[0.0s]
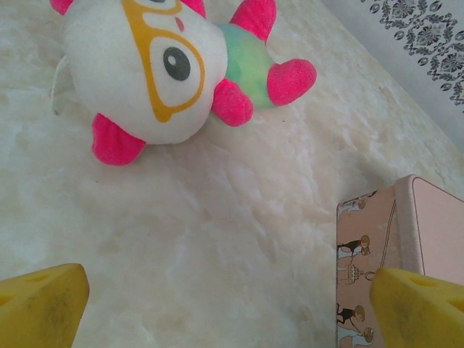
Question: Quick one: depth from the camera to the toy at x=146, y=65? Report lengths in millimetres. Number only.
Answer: 174

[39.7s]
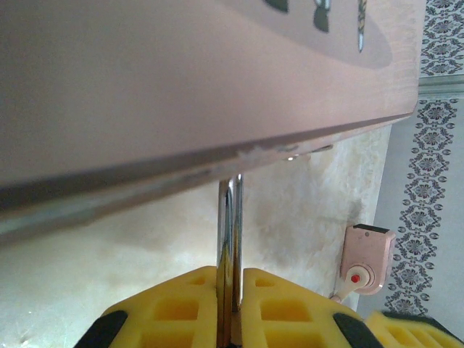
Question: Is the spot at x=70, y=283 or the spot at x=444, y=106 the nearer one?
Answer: spot at x=70, y=283

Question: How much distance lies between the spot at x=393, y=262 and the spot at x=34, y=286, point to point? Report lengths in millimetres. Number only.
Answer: 653

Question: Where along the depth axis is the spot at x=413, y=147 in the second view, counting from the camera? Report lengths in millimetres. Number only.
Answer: 632

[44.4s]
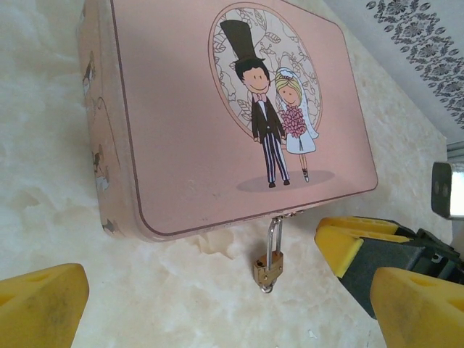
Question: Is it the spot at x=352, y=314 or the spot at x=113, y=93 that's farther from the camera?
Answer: spot at x=352, y=314

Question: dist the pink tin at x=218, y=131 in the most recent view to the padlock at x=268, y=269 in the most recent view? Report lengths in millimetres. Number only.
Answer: 154

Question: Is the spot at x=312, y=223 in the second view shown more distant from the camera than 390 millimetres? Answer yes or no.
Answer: No.

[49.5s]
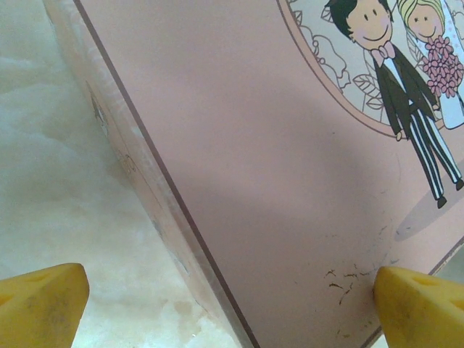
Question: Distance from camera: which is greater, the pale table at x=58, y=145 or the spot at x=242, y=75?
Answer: pale table at x=58, y=145

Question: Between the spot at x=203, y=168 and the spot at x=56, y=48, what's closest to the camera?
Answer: spot at x=203, y=168

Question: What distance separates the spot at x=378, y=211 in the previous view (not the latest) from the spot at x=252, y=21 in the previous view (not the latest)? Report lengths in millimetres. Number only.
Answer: 360

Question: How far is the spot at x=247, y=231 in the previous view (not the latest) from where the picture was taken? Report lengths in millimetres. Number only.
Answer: 284

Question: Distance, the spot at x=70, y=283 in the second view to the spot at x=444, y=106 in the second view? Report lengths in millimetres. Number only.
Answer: 772

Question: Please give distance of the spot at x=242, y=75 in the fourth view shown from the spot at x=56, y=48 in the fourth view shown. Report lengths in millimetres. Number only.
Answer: 115

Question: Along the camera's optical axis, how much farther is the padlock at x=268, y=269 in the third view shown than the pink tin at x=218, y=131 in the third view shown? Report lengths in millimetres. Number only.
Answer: 92

